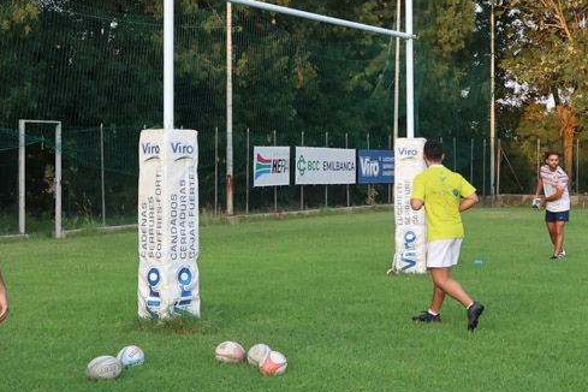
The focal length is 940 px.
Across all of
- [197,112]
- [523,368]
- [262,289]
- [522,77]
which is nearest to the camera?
[523,368]

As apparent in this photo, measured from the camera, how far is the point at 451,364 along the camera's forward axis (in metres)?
7.27

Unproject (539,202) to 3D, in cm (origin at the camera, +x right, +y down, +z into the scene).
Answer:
(399, 10, 1516)

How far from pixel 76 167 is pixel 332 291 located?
44.7 ft

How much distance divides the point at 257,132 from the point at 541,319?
66.9ft

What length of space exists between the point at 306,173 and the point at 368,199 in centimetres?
507

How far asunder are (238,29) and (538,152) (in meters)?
17.2

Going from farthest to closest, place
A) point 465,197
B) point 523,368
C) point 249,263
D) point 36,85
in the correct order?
point 36,85
point 249,263
point 465,197
point 523,368

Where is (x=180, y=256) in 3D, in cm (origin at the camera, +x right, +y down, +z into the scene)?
(-108, 58, 909)

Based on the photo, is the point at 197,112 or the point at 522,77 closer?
the point at 197,112

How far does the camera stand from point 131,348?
745cm

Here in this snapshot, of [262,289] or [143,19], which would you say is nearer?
[262,289]

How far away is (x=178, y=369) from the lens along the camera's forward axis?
726cm

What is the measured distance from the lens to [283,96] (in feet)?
98.6

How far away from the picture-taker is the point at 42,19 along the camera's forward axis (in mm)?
23404

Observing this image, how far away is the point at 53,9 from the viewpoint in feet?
77.2

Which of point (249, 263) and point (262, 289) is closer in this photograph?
point (262, 289)

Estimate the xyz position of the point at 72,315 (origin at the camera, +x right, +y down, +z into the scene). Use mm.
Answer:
(-2290, 1243, 9872)

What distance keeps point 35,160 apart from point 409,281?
45.5 feet

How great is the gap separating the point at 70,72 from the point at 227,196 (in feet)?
17.4

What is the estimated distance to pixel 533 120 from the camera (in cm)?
4069

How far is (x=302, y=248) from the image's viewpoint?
1802 cm

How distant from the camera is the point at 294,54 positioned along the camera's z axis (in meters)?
30.1
